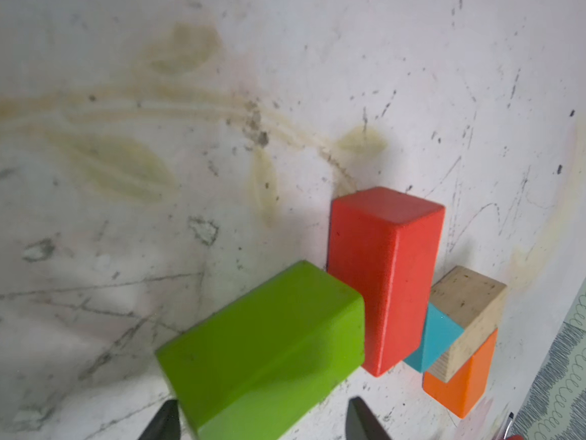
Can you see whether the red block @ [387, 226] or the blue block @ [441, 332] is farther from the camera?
The blue block.

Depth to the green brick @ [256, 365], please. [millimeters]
93 mm.

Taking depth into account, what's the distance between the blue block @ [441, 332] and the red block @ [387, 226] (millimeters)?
76 mm.

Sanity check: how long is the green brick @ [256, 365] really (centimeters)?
6.1 cm.

